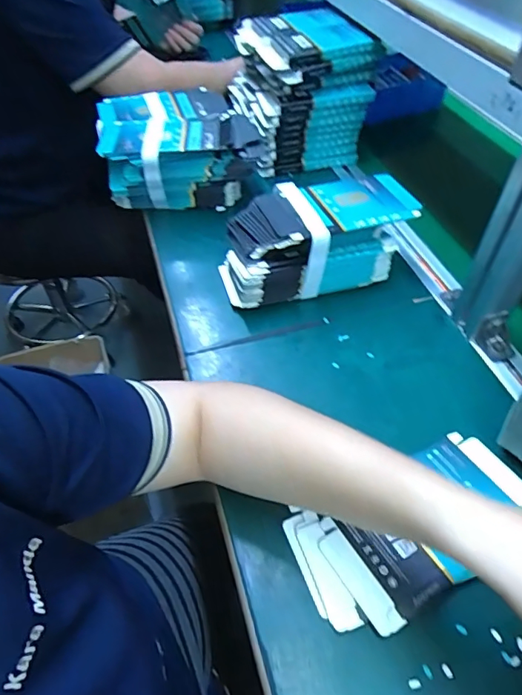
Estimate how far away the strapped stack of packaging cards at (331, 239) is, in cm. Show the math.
Endpoints: (225, 255), (421, 211)
True size ≈ 23.4 cm
Size in pixels = √((421 − 225)² + (255 − 211)²) = 201 px
Focal length ≈ 480 px
Depth = focal length × true size ÷ size in pixels = 480 × 23.4 ÷ 201 = 55.9 cm
